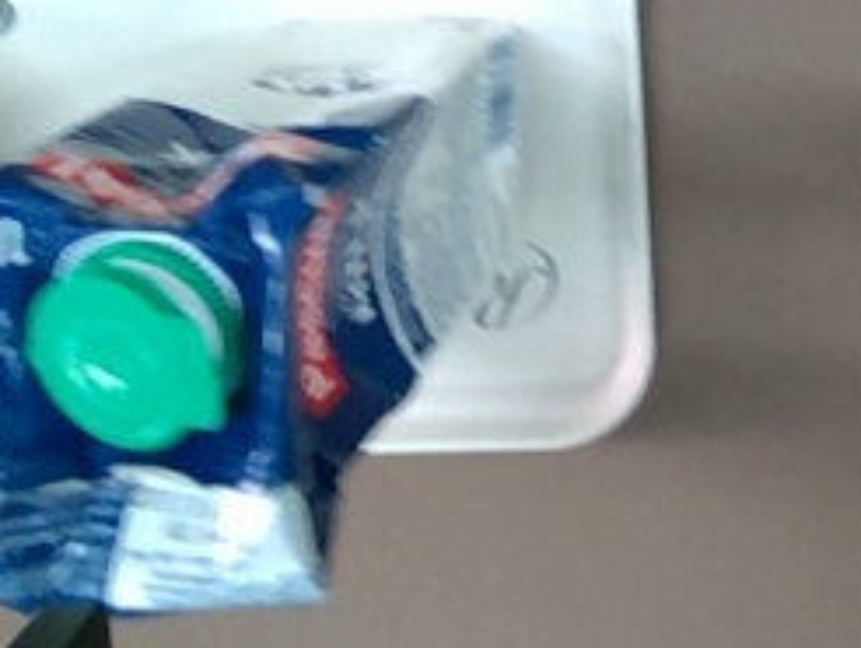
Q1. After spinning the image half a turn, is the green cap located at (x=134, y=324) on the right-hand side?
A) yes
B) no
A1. A)

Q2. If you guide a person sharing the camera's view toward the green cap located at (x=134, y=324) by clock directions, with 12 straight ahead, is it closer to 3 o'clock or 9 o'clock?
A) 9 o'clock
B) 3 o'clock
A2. A)

